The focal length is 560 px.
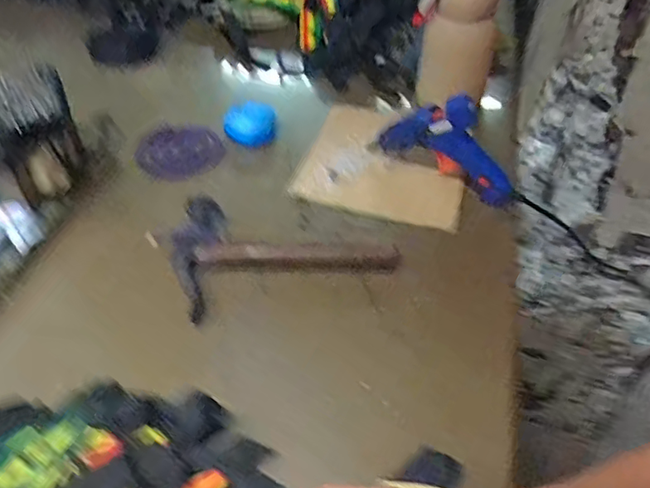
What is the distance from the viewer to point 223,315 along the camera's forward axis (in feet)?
1.43

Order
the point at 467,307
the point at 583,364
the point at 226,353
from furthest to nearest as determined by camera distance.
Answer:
the point at 583,364, the point at 467,307, the point at 226,353

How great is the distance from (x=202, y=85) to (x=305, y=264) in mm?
357

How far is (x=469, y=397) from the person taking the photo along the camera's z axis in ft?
1.42

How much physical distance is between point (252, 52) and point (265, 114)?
0.19 meters

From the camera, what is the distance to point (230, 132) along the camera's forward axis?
1.970 ft

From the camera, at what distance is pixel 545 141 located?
1.836ft

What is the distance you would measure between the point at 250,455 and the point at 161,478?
58mm

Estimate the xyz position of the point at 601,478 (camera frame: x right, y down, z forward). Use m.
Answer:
(0.151, 0.128, 0.314)

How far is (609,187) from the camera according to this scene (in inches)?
19.93

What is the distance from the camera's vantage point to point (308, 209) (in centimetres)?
52.6

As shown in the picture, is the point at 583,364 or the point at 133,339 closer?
the point at 133,339

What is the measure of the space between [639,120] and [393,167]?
211 millimetres

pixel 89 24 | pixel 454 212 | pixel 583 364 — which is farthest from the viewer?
pixel 89 24

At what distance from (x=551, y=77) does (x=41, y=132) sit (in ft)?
1.47

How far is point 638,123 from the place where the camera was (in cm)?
45.5

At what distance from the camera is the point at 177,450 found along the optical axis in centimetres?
34.4

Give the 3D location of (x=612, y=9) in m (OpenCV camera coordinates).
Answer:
(0.200, -0.164, 0.402)

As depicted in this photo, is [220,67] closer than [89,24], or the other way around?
[220,67]

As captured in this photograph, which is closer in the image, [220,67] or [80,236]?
[80,236]

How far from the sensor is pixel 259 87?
0.68m

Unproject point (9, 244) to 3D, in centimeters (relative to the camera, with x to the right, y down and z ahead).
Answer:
(-26.8, 0.0, 46.5)

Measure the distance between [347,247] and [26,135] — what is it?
28.3 centimetres
